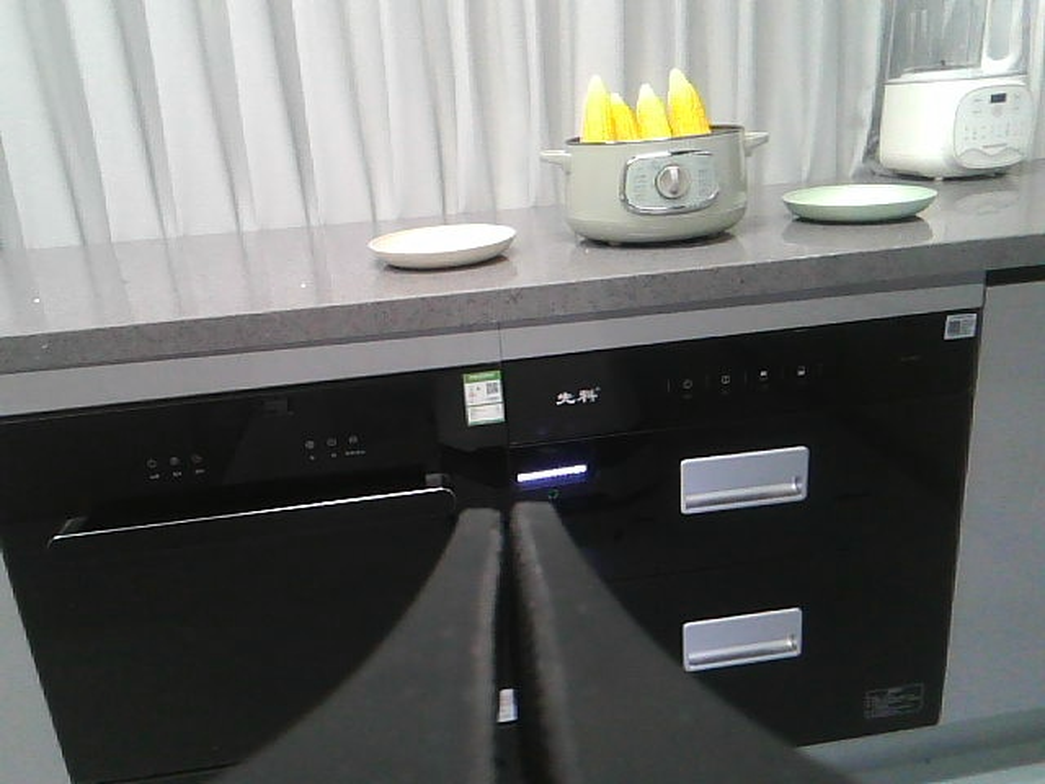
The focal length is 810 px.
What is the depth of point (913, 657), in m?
1.131
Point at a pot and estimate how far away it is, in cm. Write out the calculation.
Pixel: (650, 188)
Opposite edges: (654, 139), (662, 240)
Apparent span = sqrt((662 - 654)^2 + (240 - 139)^2) = 101 px
Actual span ≈ 12.2 cm
Depth = focal length * actual span / apparent span = 810 * 12.2 / 101 = 97.8 cm
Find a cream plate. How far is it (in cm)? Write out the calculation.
Pixel: (422, 253)
Opposite edges: (375, 253), (511, 238)
Apparent span = sqrt((511 - 375)^2 + (253 - 238)^2) = 137 px
Actual span ≈ 17.2 cm
Depth = focal length * actual span / apparent span = 810 * 17.2 / 137 = 101.7 cm
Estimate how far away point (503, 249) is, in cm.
102.9
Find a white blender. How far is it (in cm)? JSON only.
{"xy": [956, 97], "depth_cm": 131.2}
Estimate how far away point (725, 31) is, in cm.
144.5
